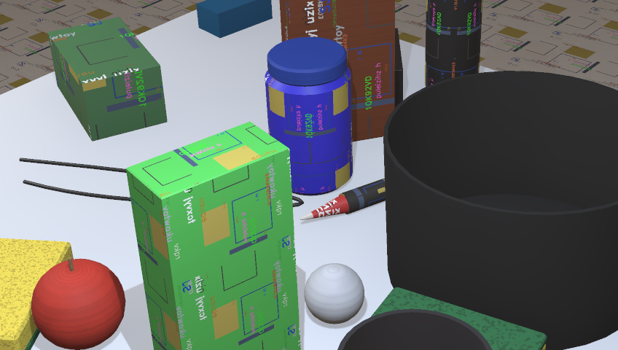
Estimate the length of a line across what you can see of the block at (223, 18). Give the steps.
True size ~ 8.3 cm
Edge pixels: (197, 18), (270, 18)
Size in the image = 270 - 197 = 73 px
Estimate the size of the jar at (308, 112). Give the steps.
True size ~ 13.1 cm
Edge pixels: (307, 37), (310, 194)
Size in the image = sqrt((310 - 307)**2 + (194 - 37)**2) = 157 px
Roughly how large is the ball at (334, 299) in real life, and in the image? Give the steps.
True size ~ 4.1 cm
Edge pixels: (334, 263), (334, 323)
Size in the image = 323 - 263 = 60 px
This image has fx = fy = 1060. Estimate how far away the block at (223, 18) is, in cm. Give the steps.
Distance = focal length * true size / size in the image = 1060 * 8.3 / 73 = 120.5 cm
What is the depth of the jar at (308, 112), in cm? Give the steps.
Distance = focal length * true size / size in the image = 1060 * 13.1 / 157 = 88.4 cm
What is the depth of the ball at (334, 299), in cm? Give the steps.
Distance = focal length * true size / size in the image = 1060 * 4.1 / 60 = 72.4 cm
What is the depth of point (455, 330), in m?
0.61
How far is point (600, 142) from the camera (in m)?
0.82
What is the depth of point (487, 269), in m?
0.69
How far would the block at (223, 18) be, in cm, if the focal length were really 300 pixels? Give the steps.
Distance = focal length * true size / size in the image = 300 * 8.3 / 73 = 34.1 cm
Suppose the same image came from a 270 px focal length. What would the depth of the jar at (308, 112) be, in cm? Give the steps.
Distance = focal length * true size / size in the image = 270 * 13.1 / 157 = 22.5 cm
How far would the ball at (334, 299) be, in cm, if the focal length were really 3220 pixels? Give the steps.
Distance = focal length * true size / size in the image = 3220 * 4.1 / 60 = 220.0 cm
